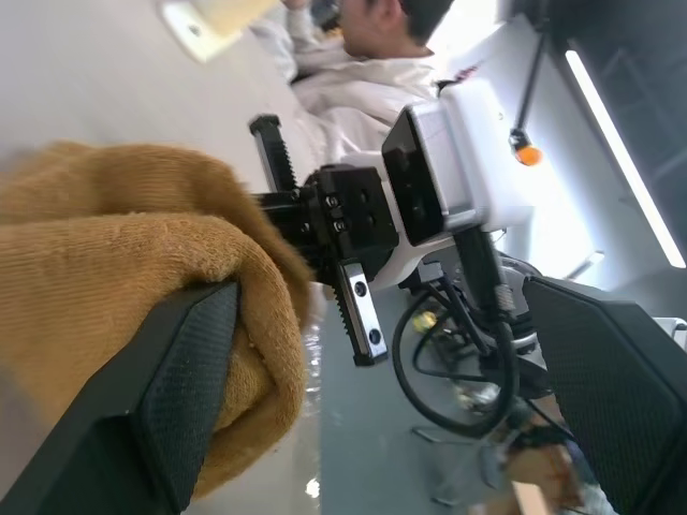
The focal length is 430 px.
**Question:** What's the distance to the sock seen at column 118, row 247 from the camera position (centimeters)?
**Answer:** 8.4 cm

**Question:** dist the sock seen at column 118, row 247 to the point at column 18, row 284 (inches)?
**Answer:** 0.8 in

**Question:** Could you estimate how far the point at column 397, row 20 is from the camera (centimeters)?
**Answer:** 87.3 cm

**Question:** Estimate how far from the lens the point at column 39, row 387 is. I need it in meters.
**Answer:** 0.091 m

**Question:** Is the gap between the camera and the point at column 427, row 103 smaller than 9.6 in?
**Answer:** yes

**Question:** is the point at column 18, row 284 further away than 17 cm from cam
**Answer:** no

